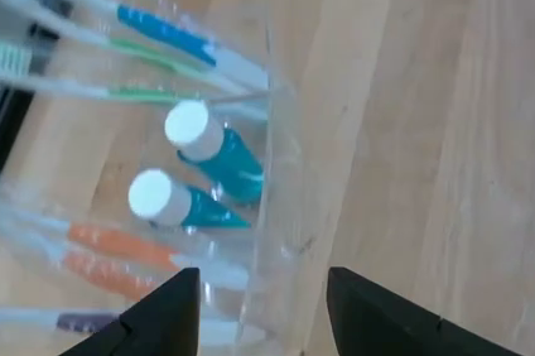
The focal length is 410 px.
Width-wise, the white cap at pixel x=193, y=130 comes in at 1.1 in.
